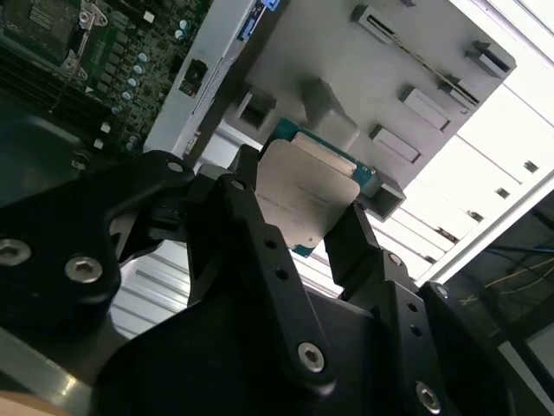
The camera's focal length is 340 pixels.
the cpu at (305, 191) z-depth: 141 mm.
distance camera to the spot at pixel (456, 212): 418 mm.
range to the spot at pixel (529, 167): 390 mm.
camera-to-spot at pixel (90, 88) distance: 334 mm.
